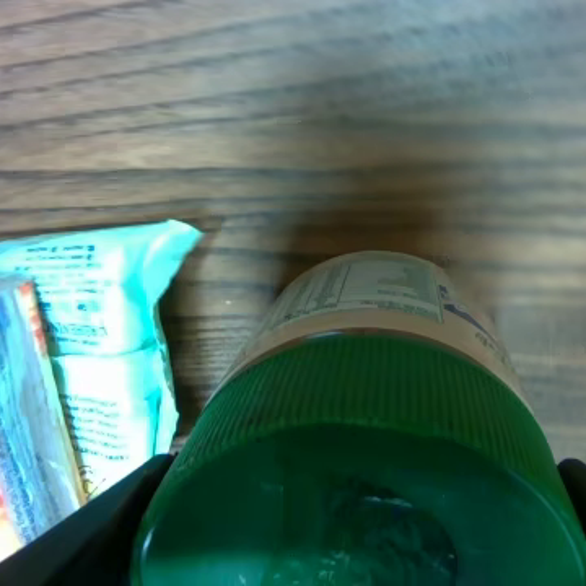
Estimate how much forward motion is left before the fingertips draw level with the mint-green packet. 4.2 cm
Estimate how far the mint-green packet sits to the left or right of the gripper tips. 6.4 cm to the left
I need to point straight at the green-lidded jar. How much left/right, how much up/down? 0.1 cm to the left; 2.4 cm up
